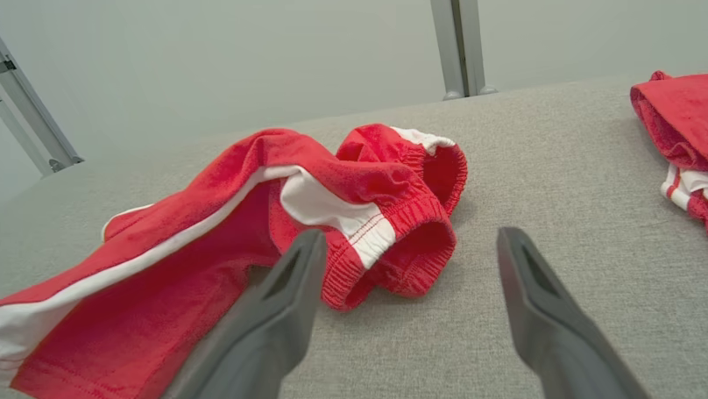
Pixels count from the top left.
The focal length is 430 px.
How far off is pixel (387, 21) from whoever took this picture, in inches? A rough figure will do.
It's about 32 inches away.
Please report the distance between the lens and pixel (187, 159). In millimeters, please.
Somewhere near 524 millimeters.
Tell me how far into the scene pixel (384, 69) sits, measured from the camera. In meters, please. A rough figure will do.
Close to 0.87 meters.
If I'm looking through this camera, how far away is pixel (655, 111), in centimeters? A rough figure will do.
It's about 29 centimeters away.
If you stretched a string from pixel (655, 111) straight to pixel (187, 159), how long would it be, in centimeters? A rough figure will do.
My estimate is 47 centimeters.
